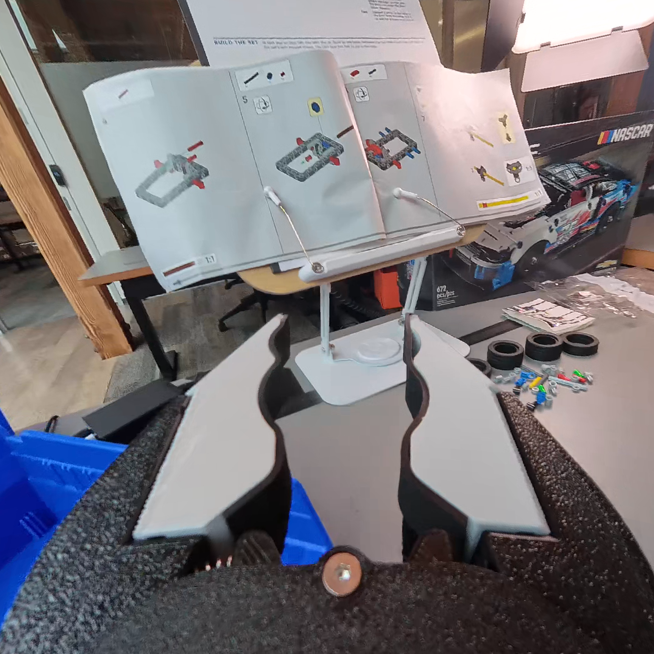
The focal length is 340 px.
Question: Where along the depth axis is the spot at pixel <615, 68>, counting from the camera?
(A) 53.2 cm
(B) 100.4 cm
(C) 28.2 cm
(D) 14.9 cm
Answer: (A)

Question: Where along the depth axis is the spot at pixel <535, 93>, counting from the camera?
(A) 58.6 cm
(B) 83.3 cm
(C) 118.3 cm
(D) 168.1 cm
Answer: (A)

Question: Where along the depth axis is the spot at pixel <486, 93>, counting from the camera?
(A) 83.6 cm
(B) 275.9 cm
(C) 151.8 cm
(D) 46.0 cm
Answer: (D)

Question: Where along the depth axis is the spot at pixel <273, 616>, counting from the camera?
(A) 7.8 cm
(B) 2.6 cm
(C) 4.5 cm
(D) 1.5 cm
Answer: (C)

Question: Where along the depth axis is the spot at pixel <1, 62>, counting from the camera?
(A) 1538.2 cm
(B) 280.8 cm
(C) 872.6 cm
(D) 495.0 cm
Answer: (B)

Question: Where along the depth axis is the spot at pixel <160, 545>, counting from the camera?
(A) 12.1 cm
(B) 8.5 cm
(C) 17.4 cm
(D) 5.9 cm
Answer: (D)

